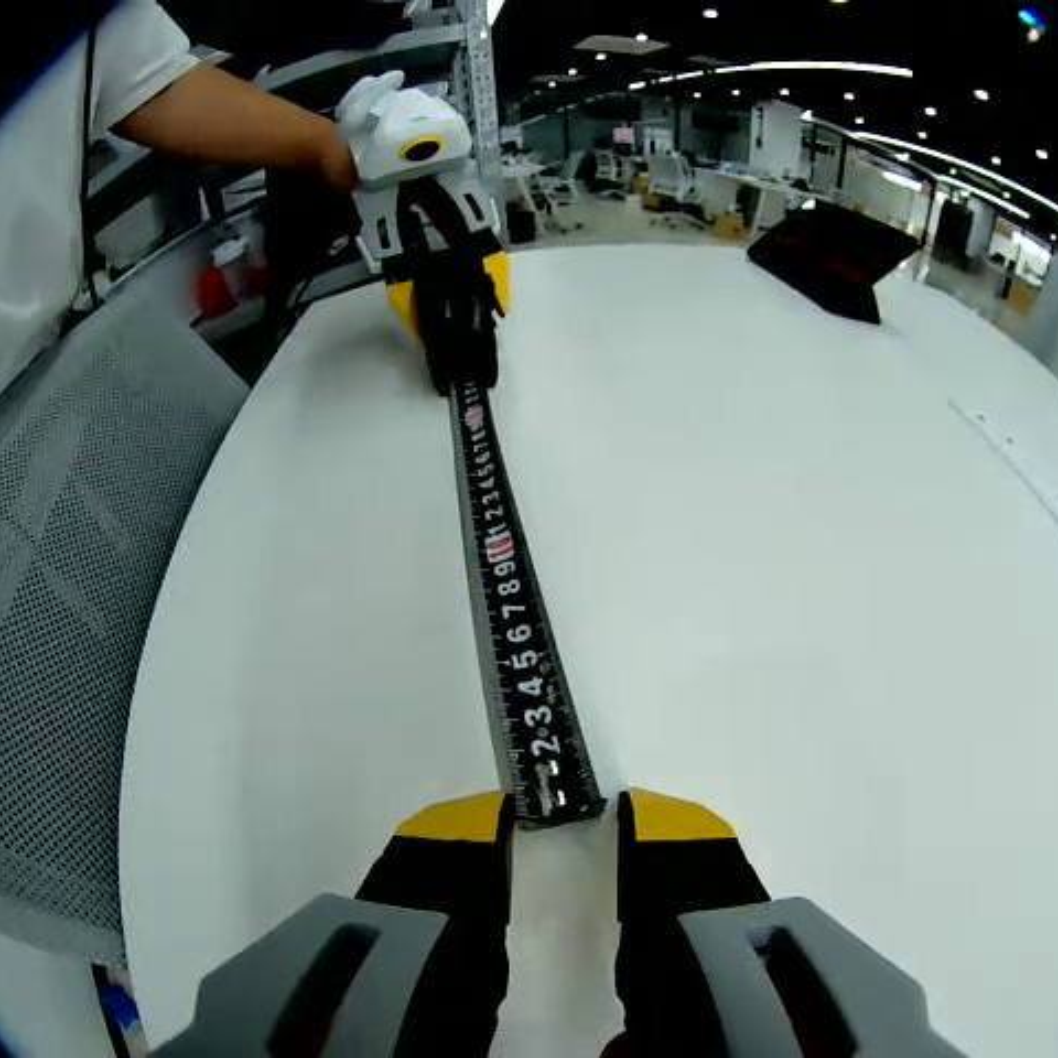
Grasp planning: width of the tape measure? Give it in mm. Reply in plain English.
To grasp the tape measure, the gripper must open about 26 millimetres.
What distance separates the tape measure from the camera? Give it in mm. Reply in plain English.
In camera coordinates, the tape measure has a depth of 146 millimetres.
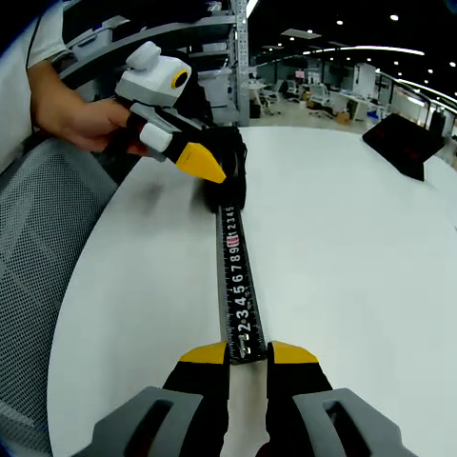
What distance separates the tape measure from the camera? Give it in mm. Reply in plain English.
In camera coordinates, the tape measure has a depth of 150 millimetres.
